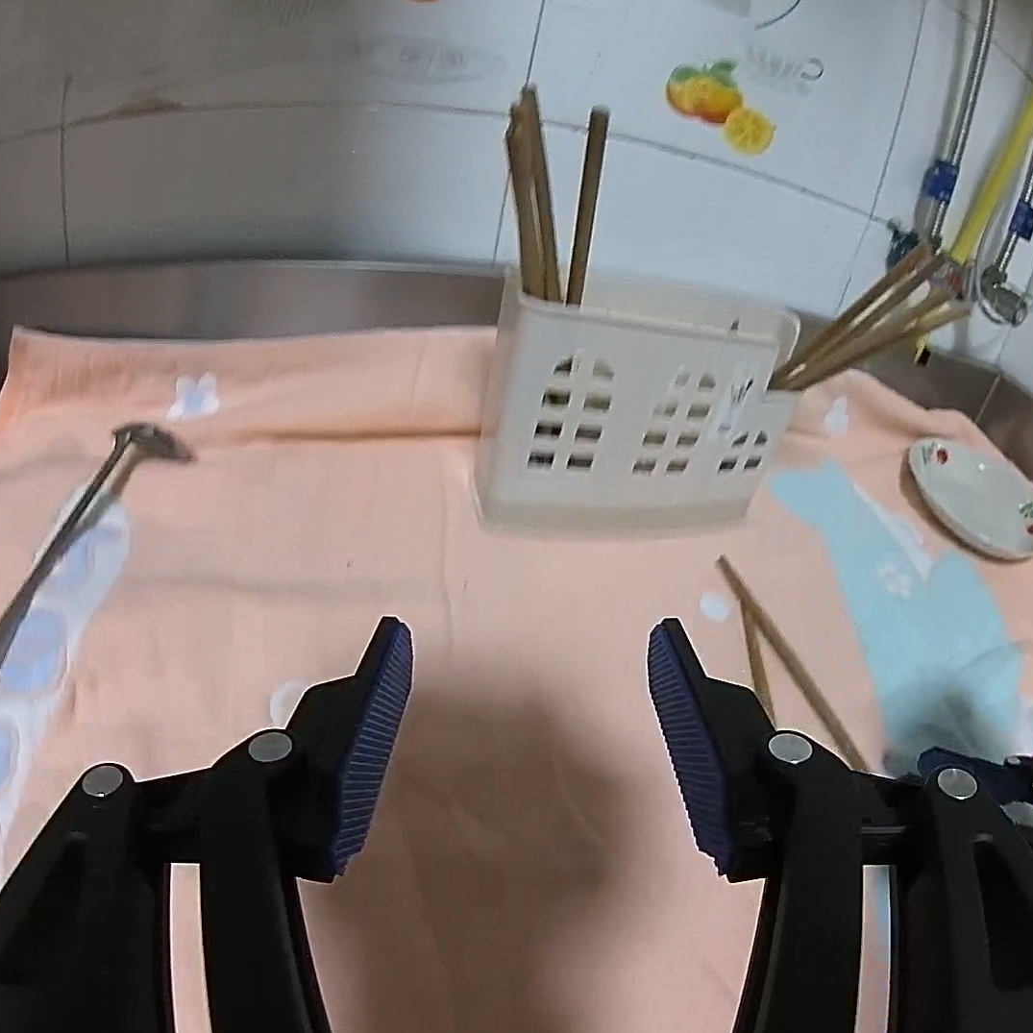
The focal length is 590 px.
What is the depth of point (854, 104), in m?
0.364
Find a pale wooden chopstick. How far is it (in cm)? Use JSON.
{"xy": [526, 98], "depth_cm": 20.0}
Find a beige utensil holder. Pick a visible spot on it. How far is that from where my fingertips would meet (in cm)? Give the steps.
Where the fingertips would meet: pixel (528, 637), depth ≈ 13.1 cm
Beige utensil holder: pixel (627, 410), depth ≈ 31.1 cm
Forward = object depth − fingertip depth = 31.1 − 13.1 = 18.0 cm
Right of the fingertips ≈ 5.3 cm
Down from the fingertips ≈ -7.3 cm
Straight-line distance = √(forward² + right² + down²) = √(18.0² + 5.3² + (-7.3)²) = 20.1 cm
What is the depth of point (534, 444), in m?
0.317
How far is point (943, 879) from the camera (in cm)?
4.6
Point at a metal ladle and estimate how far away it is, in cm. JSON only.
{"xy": [141, 440], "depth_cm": 29.9}
